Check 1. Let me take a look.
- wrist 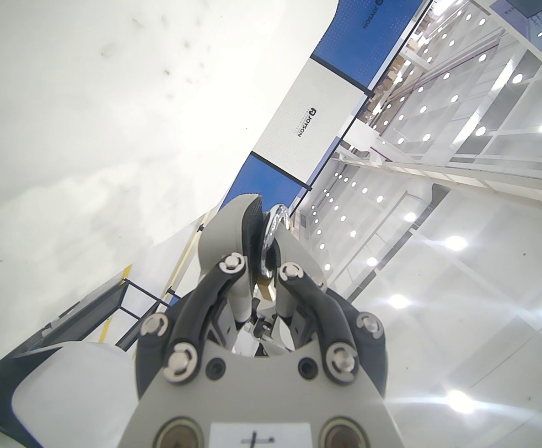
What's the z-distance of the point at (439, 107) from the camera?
27.0 feet
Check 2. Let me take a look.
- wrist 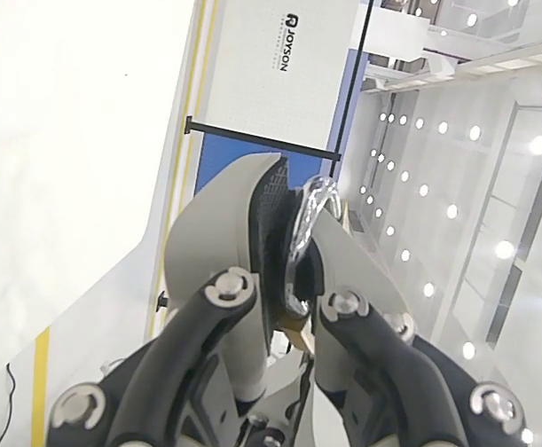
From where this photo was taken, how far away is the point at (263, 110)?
10.2 feet
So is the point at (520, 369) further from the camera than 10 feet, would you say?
yes
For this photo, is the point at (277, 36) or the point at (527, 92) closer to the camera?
the point at (277, 36)
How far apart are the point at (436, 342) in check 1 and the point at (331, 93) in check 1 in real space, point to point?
22.1 feet
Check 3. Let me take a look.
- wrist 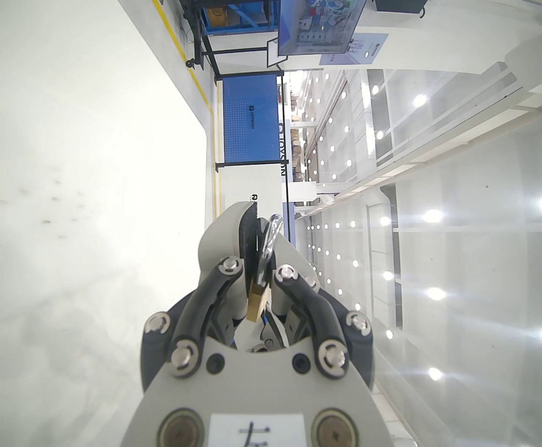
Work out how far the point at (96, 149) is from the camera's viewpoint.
0.8 feet
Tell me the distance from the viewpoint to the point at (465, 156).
15.8 feet
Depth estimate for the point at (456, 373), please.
15.6 feet
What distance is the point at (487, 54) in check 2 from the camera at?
28.4 feet
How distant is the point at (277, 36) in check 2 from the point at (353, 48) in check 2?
1.8 feet
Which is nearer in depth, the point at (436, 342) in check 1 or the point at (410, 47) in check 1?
the point at (436, 342) in check 1
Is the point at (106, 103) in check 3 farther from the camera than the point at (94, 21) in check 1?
yes
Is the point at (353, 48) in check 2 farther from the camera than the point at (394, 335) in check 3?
no
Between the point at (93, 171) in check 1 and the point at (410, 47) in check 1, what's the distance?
45.9 feet
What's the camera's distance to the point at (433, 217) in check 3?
18.6 feet
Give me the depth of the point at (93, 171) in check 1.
0.5 feet
